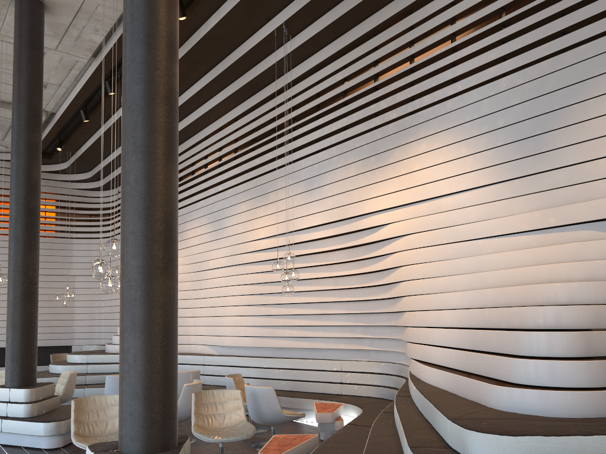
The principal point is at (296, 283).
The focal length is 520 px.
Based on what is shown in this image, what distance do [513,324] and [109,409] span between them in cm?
410

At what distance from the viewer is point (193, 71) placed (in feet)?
29.1

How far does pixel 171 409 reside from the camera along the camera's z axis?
3383mm

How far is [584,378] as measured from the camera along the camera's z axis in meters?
3.30

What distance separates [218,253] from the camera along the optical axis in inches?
383

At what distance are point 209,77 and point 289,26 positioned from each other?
2.13m

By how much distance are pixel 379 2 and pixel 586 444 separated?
18.6 feet

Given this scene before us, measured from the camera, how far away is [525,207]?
4968mm

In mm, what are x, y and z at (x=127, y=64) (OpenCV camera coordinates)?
(-1127, -1456, 3470)

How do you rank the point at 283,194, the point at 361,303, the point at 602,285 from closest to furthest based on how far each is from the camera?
the point at 602,285, the point at 361,303, the point at 283,194

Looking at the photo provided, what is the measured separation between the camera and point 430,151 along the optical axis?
19.4 ft

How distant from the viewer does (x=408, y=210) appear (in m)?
6.14

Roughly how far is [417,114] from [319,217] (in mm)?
2021

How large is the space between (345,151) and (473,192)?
214cm

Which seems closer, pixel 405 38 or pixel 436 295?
pixel 436 295

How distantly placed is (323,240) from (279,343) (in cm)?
207

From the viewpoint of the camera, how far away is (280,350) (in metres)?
8.78

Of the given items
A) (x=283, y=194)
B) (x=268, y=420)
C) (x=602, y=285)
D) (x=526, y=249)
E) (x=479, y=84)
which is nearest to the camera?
(x=602, y=285)

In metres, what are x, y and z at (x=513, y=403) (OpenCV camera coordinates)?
(1.41, 0.78, 3.41)

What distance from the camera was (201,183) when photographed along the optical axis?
10.6 metres

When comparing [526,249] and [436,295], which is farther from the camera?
[436,295]

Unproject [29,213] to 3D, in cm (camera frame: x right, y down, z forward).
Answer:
(-357, -94, 695)
